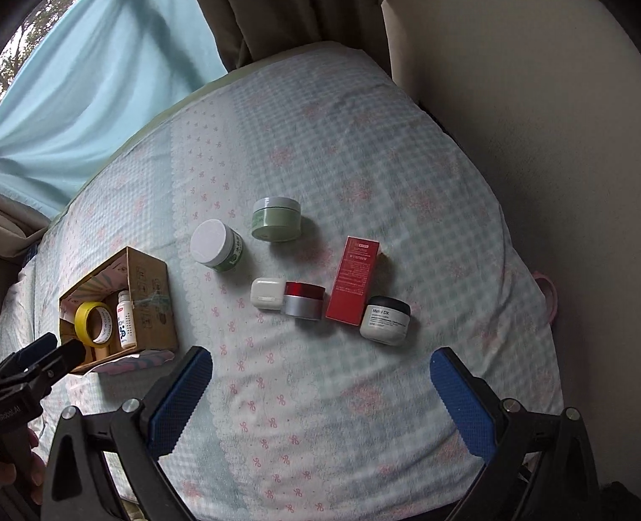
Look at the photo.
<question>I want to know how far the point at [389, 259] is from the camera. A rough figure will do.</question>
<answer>0.33m</answer>
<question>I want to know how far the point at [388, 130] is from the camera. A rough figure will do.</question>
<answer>0.39m</answer>
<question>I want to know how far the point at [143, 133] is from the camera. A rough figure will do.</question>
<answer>0.57m</answer>
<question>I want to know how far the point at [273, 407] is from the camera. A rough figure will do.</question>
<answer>0.31m</answer>
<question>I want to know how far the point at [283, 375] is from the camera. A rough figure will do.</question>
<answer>0.32m</answer>
